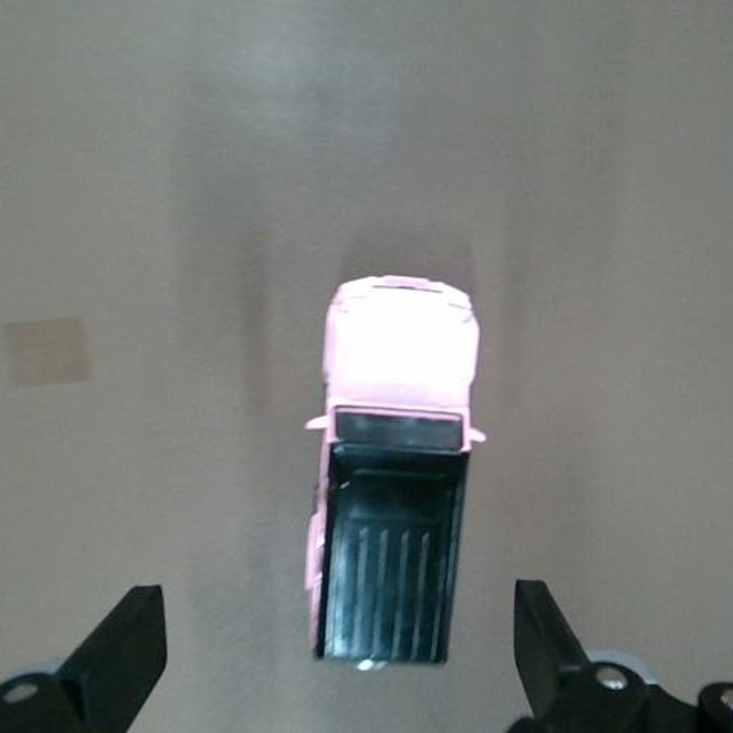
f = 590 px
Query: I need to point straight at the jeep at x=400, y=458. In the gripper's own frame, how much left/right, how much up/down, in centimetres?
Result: You'd move 1.7 cm to the right and 3.5 cm up.
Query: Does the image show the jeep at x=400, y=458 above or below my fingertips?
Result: The jeep at x=400, y=458 appears above the fingertips in the image.
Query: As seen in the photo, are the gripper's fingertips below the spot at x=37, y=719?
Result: No.
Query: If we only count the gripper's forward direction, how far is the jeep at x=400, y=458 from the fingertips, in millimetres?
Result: About 19 mm along the axis.
